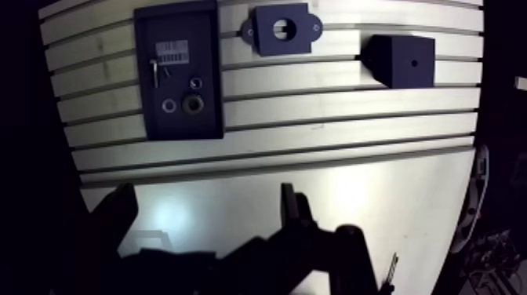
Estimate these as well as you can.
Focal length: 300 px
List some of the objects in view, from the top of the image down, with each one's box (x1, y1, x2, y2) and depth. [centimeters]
- dark blue box: [134, 0, 224, 140]; 41.9 cm
- metal bolt: [190, 78, 203, 89]; 44.0 cm
- metal nut: [183, 94, 205, 115]; 45.6 cm
- metal bolt: [162, 99, 177, 114]; 45.8 cm

